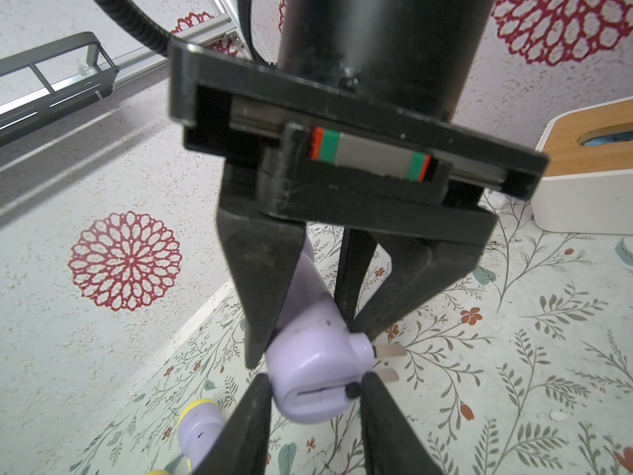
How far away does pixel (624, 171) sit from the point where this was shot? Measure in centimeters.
19.5 cm.
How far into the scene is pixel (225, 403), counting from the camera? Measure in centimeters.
33.1 cm.
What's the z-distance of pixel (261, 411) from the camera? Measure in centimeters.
7.7 cm.
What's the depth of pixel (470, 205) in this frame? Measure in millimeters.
82 mm.
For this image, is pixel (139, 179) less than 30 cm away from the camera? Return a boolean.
False
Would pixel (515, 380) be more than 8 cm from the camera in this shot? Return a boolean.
True
